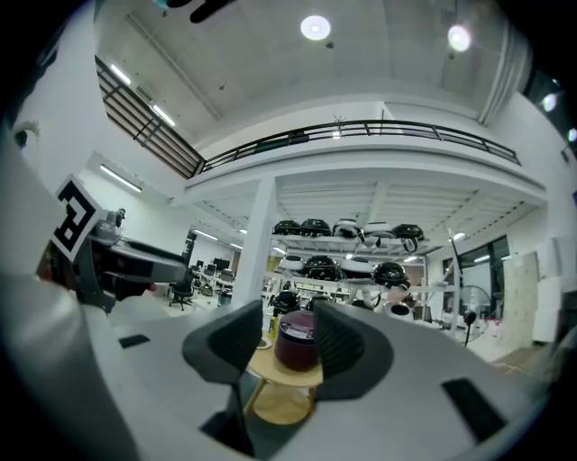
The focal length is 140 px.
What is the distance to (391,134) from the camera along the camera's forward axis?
61.15 inches

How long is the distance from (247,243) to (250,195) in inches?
57.93

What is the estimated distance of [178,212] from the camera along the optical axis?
3.518 meters

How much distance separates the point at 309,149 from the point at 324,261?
52.29 inches

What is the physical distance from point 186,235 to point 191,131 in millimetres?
3782

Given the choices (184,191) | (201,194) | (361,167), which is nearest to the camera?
(361,167)

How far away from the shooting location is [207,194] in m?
2.361

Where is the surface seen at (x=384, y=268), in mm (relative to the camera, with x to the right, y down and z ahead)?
(853, 330, 1060)

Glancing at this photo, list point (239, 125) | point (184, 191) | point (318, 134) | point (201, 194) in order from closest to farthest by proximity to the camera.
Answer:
point (318, 134), point (201, 194), point (184, 191), point (239, 125)

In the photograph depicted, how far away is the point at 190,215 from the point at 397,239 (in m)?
5.123

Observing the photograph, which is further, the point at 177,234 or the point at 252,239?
the point at 177,234

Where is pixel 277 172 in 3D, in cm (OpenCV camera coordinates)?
(-16.3, -78.8, 170.1)

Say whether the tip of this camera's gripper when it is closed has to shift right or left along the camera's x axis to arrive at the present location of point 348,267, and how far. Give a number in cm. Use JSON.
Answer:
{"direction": "right", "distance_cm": 51.6}

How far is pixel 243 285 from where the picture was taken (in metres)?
1.302

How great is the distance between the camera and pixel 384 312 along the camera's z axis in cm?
98.3

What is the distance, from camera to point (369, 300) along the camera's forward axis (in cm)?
93.4

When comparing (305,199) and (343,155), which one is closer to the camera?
(343,155)

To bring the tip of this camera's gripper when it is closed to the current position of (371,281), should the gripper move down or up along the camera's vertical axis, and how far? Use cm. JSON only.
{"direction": "down", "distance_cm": 36.3}

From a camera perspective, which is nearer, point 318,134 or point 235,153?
point 318,134

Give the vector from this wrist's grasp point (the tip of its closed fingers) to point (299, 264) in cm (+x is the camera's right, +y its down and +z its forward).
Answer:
(11.2, 27.9, 127.3)

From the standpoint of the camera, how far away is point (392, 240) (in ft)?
3.397

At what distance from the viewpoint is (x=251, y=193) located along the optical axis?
2147 mm

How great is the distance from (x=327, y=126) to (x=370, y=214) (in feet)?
5.846

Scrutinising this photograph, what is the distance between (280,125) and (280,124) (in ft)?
0.097

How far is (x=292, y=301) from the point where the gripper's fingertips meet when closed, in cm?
149.5

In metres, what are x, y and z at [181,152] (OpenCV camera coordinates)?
(-2.763, -2.044, 2.651)

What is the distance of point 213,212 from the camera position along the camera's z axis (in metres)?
3.378
